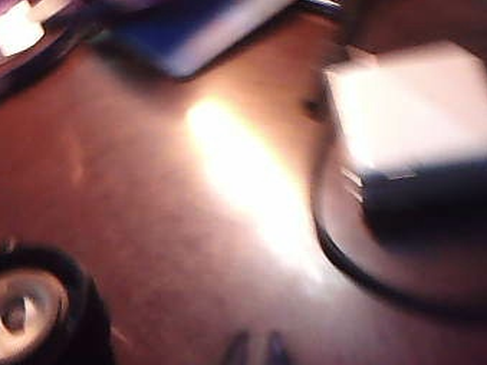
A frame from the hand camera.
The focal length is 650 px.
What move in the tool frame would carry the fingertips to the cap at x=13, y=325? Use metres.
0.111 metres left; 0.129 metres down; 0.104 metres forward
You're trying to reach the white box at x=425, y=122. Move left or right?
right
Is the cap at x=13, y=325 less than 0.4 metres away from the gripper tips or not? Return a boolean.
true
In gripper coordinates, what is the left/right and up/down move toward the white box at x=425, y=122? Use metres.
0.058 metres right; 0.103 metres down
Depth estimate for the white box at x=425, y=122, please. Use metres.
around 0.326 metres
